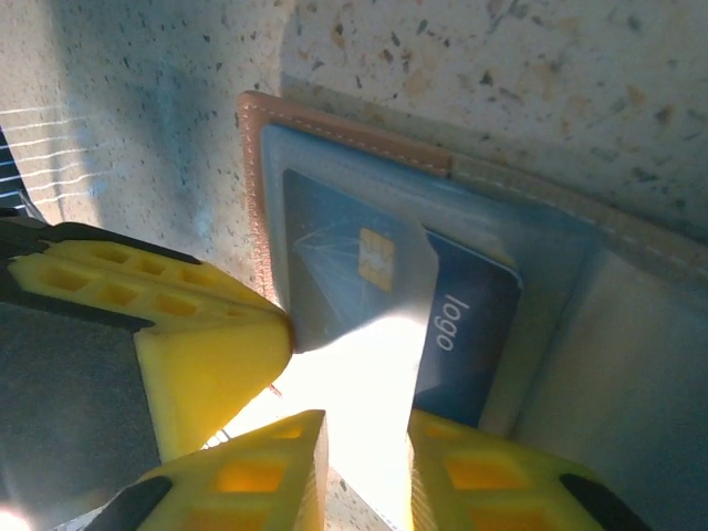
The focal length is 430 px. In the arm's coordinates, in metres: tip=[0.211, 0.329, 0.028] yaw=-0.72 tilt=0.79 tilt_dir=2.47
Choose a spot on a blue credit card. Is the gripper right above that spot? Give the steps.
Blue credit card: pixel (470, 321)
Where the gripper would land: (388, 409)
Offset right in the picture ≈ 0.016 m
Offset up in the picture ≈ 0.032 m
Picture right, in the arm's axes = (cos(yaw), sin(yaw)) = (cos(-0.72), sin(-0.72)) = (0.752, -0.659)
Picture up, in the arm's axes = (-sin(yaw), cos(yaw)) = (0.659, 0.752)
Move = offset right × picture right + offset up × picture up = 0.016 × (0.752, -0.659) + 0.032 × (0.659, 0.752) = (0.033, 0.014) m
Target = tip + move = (0.211, 0.329) + (0.033, 0.014) = (0.244, 0.343) m
Distance to move = √(0.033² + 0.014²) = 0.036 m
Lined up (within 0.02 m)? 0.036 ≥ 0.02, so no
